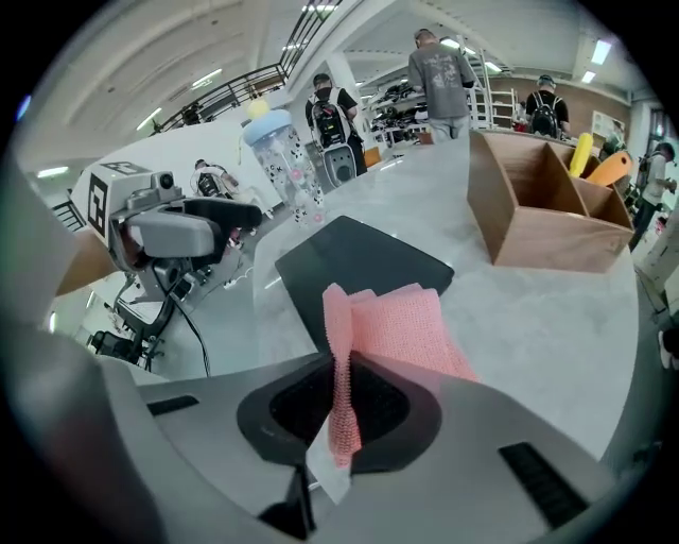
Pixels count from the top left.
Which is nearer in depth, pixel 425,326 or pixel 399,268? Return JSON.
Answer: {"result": "pixel 425,326"}
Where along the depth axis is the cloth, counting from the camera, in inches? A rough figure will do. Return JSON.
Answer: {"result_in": 5}
